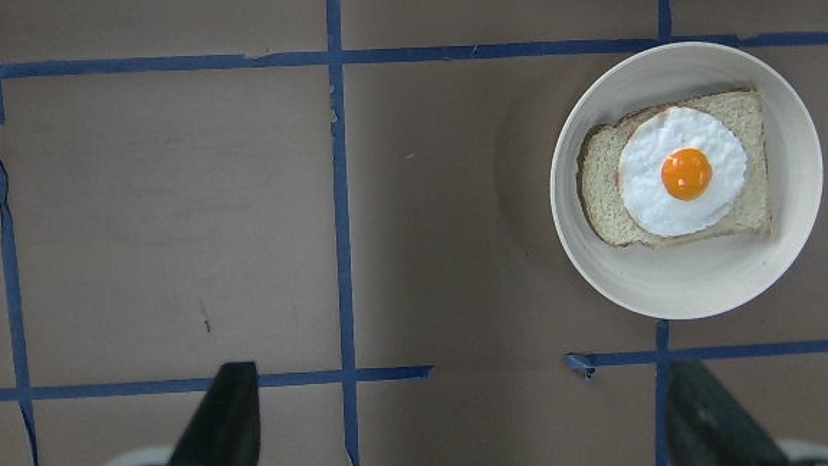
<question>What's the distance from the claw tips to the bread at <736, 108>?</question>
<answer>Roughly 39.6cm.</answer>
<question>What is the projected distance from the fingertips to the plate at <707, 276> along the approach direction?</question>
<answer>About 33.2cm along the axis.</answer>
<question>Lateral offset direction of the plate at <707, 276> relative to the TCP: left or right?</question>
<answer>That's right.</answer>
